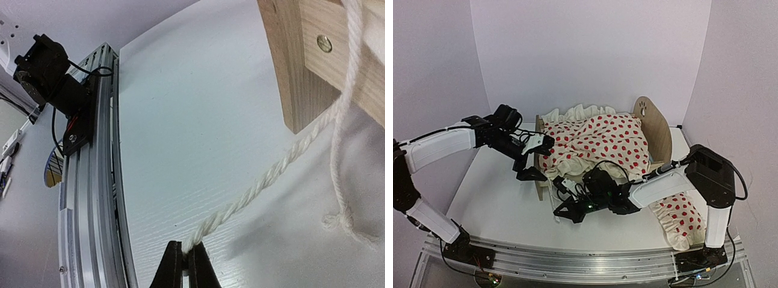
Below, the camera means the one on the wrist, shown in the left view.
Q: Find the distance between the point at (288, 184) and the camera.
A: Approx. 0.151 meters.
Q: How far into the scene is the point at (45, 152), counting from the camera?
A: Approx. 0.367 meters.
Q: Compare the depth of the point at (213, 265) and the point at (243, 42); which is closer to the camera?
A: The point at (213, 265).
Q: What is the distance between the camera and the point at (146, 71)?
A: Approx. 0.333 meters.
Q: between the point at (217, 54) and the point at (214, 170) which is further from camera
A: The point at (217, 54).
